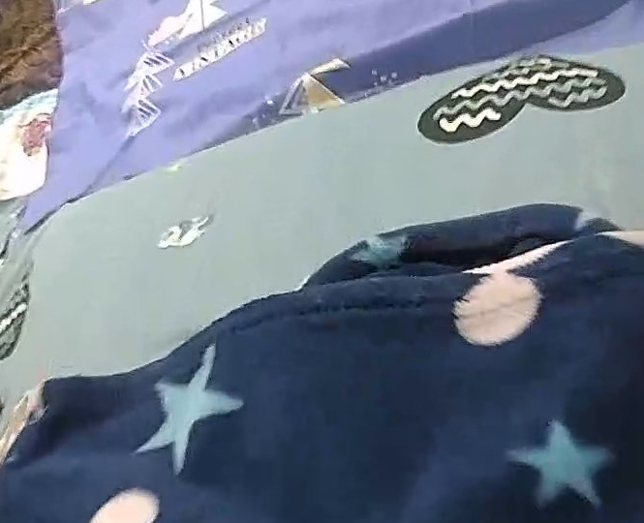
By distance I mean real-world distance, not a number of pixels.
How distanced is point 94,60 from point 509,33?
759 mm

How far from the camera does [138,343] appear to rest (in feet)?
1.145

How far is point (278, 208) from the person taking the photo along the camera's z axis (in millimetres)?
391

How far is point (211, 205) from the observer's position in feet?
1.431

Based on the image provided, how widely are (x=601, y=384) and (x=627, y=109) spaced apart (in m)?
0.250

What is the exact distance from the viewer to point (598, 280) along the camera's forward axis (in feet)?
0.586

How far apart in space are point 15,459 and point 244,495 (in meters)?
0.132

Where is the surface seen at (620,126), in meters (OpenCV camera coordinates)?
(0.177, -0.091, 0.323)

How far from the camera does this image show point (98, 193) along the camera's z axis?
661 mm

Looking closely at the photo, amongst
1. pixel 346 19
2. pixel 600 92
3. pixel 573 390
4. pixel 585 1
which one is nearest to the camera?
pixel 573 390

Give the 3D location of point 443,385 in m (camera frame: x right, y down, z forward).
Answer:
(0.038, 0.038, 0.182)

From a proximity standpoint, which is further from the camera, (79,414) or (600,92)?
(600,92)

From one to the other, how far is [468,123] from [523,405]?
260 mm

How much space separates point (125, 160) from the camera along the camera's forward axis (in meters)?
0.782

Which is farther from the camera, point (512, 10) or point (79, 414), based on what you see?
point (512, 10)

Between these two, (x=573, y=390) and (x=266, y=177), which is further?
(x=266, y=177)

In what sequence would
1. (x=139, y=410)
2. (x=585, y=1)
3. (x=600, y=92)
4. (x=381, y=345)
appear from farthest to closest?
1. (x=585, y=1)
2. (x=600, y=92)
3. (x=139, y=410)
4. (x=381, y=345)

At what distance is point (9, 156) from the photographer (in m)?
1.018

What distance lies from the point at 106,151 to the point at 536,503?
84.4cm

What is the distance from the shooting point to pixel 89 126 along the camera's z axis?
95.3 centimetres

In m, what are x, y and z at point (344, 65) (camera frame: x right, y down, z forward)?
(0.026, -0.223, 0.646)

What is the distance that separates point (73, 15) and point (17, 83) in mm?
196

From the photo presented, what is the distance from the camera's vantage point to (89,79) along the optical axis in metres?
1.013
